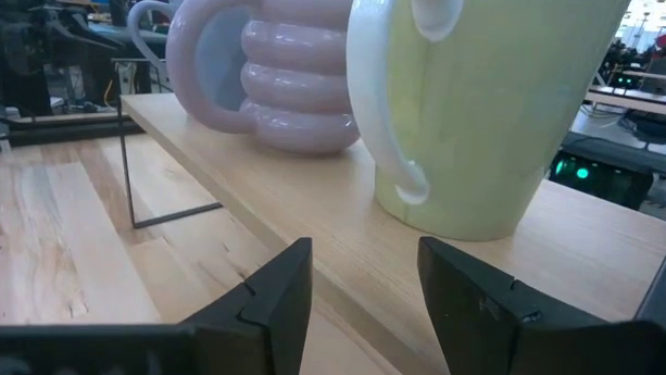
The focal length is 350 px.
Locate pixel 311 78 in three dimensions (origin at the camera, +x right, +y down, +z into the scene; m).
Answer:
(-0.013, -0.066, 0.214)

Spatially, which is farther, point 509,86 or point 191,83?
point 191,83

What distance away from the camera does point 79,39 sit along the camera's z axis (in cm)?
47.6

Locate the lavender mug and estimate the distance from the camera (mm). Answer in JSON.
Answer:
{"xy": [283, 66], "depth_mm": 214}

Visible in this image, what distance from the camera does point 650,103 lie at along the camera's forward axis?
244.2 centimetres

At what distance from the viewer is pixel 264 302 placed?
0.066 meters

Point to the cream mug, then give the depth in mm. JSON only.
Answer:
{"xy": [494, 100], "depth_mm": 130}

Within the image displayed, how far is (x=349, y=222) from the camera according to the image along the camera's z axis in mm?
169

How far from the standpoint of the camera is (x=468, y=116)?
135 millimetres

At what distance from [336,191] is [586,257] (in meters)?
0.125

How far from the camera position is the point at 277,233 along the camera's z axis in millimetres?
155

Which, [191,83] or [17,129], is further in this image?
[17,129]

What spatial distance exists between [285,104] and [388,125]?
0.367 feet

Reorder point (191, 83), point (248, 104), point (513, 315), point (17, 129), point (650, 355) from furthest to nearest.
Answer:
point (17, 129) → point (248, 104) → point (191, 83) → point (513, 315) → point (650, 355)

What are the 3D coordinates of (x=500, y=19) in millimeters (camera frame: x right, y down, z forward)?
(56, -56, 117)

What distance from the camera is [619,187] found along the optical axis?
2020mm

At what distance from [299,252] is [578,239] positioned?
0.159 metres

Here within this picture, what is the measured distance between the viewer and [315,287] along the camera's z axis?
0.138m

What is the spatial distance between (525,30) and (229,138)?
199 millimetres
